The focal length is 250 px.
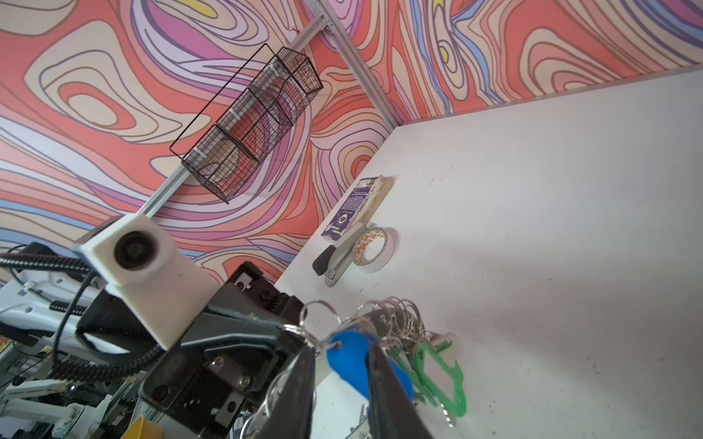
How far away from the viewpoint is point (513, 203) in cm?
37.0

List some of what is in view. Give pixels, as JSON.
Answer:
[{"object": "blue tag", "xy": [350, 361]}, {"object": "green tag", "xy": [443, 376]}, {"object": "split ring", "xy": [317, 319]}]

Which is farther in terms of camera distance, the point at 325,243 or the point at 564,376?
the point at 325,243

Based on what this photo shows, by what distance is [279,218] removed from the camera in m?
0.762

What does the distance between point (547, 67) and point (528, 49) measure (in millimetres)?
47

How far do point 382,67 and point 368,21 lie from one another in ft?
0.388

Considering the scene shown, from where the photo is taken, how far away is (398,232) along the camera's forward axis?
19.79 inches

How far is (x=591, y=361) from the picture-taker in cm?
22.3

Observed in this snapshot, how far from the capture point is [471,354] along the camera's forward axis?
0.288m

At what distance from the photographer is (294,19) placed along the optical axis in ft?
2.262

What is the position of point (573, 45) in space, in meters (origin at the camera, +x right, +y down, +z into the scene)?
(0.391, -0.269, 0.407)

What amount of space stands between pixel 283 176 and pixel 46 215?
53.5 cm

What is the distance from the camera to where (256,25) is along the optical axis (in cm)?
65.2

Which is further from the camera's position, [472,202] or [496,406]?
[472,202]

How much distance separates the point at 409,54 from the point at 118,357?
76.4 centimetres

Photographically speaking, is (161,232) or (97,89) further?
(97,89)

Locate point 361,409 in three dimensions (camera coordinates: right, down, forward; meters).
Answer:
(0.032, 0.234, 0.320)

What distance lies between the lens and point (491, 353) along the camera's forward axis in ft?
0.902
